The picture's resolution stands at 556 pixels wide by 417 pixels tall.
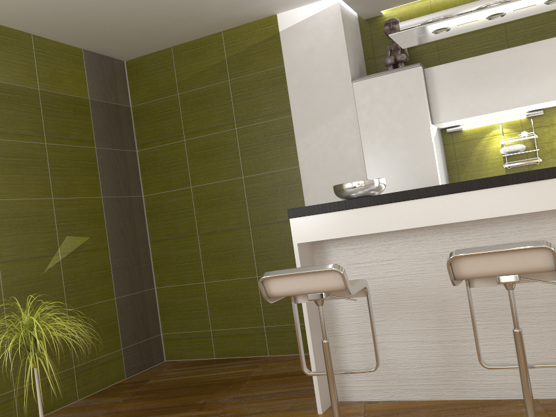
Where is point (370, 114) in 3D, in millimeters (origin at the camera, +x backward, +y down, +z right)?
(-4418, -715, 708)

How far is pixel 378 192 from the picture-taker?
11.0 ft

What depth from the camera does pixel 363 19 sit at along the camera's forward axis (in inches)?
193

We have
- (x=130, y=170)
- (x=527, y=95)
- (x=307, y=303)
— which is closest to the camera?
(x=307, y=303)

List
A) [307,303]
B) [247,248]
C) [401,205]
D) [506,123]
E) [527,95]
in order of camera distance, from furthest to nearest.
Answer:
[247,248], [506,123], [527,95], [307,303], [401,205]

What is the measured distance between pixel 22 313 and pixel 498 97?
132 inches

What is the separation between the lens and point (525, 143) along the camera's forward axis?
4384 millimetres

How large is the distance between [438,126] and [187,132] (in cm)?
213

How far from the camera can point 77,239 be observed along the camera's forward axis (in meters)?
4.56

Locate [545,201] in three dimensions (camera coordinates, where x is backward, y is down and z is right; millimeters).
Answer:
(-2693, -32, 1245)

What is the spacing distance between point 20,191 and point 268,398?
2225 millimetres

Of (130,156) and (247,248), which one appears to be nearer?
(247,248)

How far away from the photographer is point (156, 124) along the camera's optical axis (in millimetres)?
5262

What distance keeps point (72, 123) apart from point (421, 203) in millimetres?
3009

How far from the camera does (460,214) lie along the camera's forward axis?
2860 millimetres

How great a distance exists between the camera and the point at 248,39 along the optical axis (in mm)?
4837

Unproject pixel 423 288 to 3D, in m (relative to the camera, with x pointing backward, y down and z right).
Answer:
(-3.16, 0.43, 0.79)

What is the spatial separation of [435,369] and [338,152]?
195cm

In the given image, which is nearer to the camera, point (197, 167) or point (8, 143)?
point (8, 143)

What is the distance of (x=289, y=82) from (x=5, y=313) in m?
2.66

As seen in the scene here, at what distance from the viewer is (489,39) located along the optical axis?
447cm

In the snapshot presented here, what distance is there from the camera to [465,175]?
4583 millimetres
